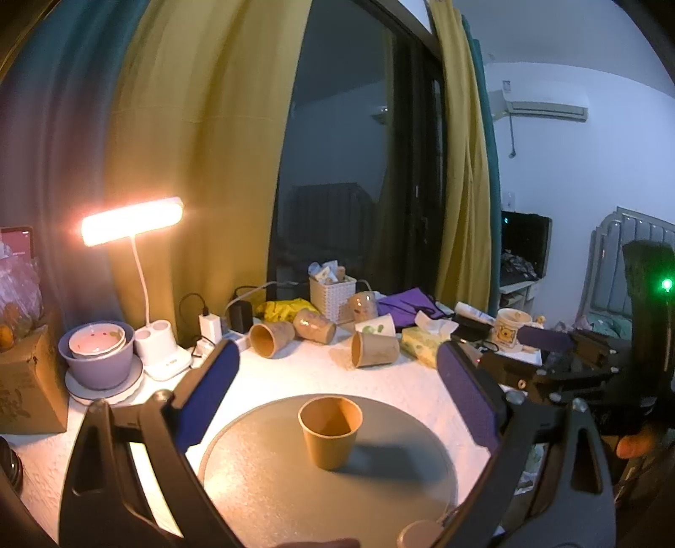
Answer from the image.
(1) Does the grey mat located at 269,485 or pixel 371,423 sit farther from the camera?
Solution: pixel 371,423
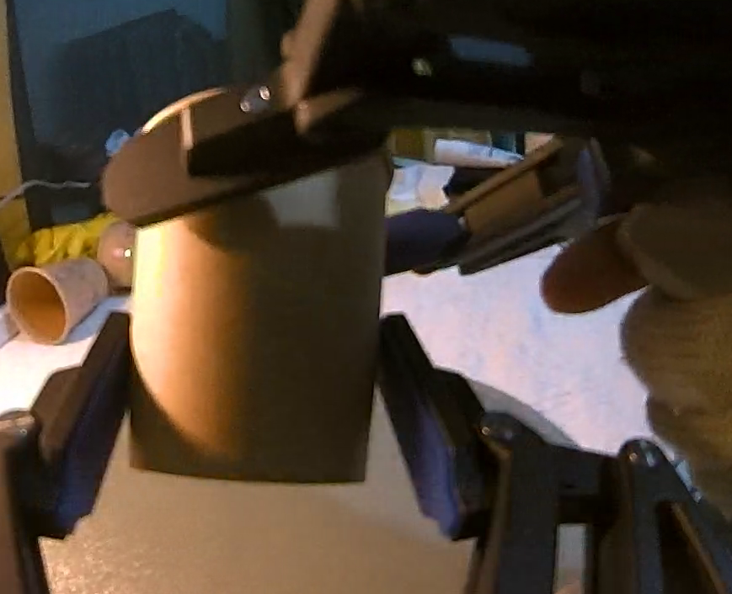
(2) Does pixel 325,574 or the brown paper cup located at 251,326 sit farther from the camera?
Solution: pixel 325,574
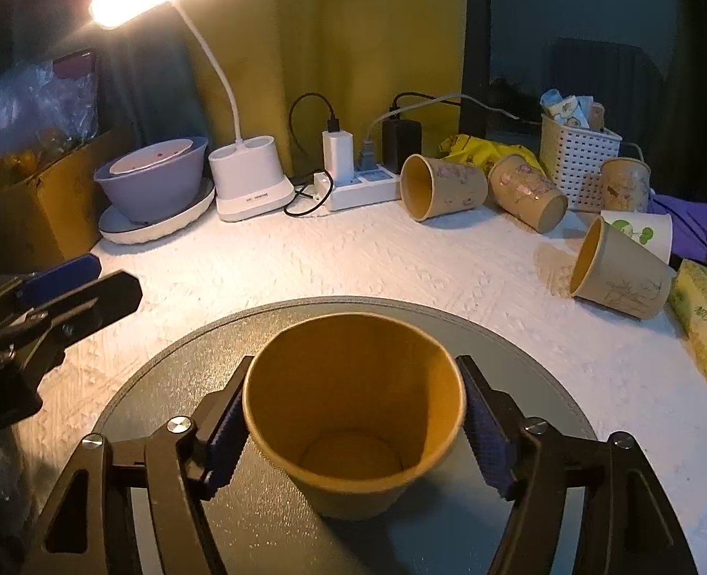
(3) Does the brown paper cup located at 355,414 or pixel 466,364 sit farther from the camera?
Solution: brown paper cup located at 355,414
